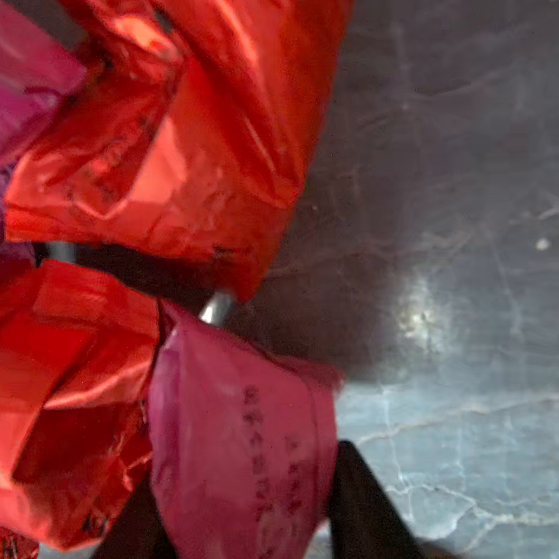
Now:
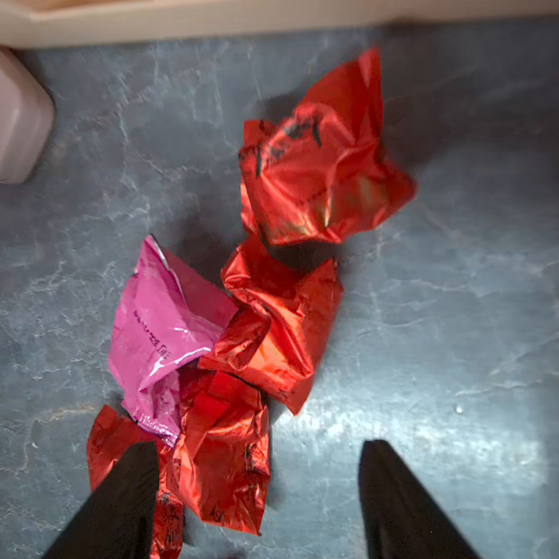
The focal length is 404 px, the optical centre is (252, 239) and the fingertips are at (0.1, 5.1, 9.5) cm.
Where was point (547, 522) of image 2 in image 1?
out of view
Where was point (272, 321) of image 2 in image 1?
[186, 71]
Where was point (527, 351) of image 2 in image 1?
out of view
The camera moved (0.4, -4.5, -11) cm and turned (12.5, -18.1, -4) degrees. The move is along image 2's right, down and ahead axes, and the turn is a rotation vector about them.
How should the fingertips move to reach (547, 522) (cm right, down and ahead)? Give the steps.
Match in image 1: out of view, so can't triangulate
Estimated depth ≈ 16.5 cm
Right of the camera ≈ 12.1 cm
Down from the camera ≈ 10.8 cm
From the fingertips = (right, down, depth) − fingertips = (12.1, 10.8, 16.5) − (0.1, 5.1, 9.5) = (12.0, 5.7, 7.0) cm
Between the fingers? no
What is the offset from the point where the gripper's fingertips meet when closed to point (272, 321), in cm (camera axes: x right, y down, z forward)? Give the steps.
Match in image 1: (186, 71)
Lens distortion: small
Corrected for the turn = (186, 71) rotated by (-12.5, 18.1, 4) degrees = (323, 168)
Parallax in y = 168 − 321 = -153 px
Pixels from centre = 168 − 239 = -71 px
Depth = (focal length × move down − pixels from centre × move ahead) / parallax = (404 × (-4.5) − (-71) × (-11)) / (-153) = (-1818 − 781) / (-153) = -2599 / (-153) = 17.0 cm
Right of the camera ≈ 0.8 cm
Down from the camera ≈ 3.2 cm
From the fingertips = (right, down, depth) − fingertips = (0.8, 3.2, 17.0) − (0.1, 5.1, 9.5) = (0.7, -1.9, 7.5) cm
Between the fingers? no
